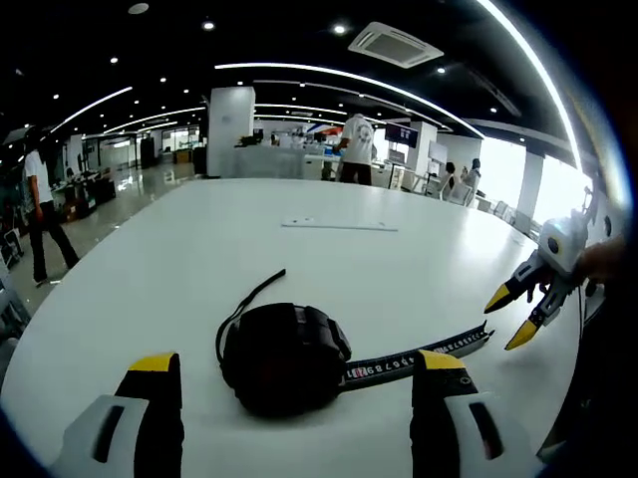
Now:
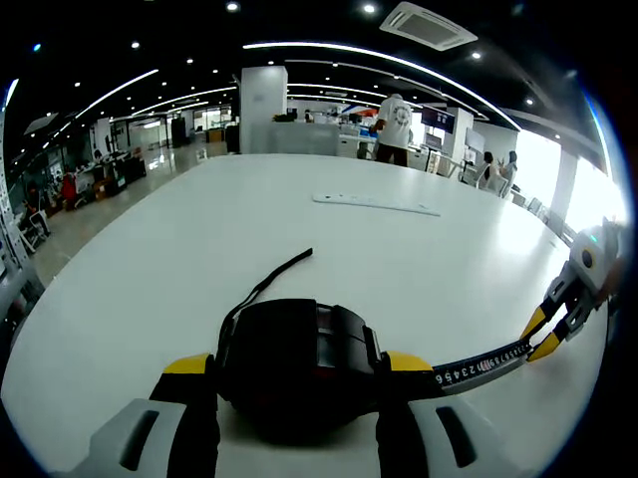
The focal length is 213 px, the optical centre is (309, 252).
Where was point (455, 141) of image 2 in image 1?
[418, 155]
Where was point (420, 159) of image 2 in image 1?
[383, 175]
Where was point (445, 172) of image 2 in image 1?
[409, 185]
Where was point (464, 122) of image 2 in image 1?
[427, 136]
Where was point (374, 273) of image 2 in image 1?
[341, 286]
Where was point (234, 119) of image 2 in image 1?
[202, 139]
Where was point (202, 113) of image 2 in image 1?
[171, 133]
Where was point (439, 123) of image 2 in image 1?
[402, 139]
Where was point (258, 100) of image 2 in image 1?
[226, 120]
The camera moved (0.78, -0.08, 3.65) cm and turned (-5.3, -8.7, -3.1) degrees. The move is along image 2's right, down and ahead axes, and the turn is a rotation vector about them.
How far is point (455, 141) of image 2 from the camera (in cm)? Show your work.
In image 1: (418, 155)
Lens distortion: too large to triangulate
Depth by eye ≈ 371.7 cm
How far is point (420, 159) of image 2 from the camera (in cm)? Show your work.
In image 1: (383, 175)
Lens distortion: too large to triangulate
Depth by eye ≈ 337.5 cm
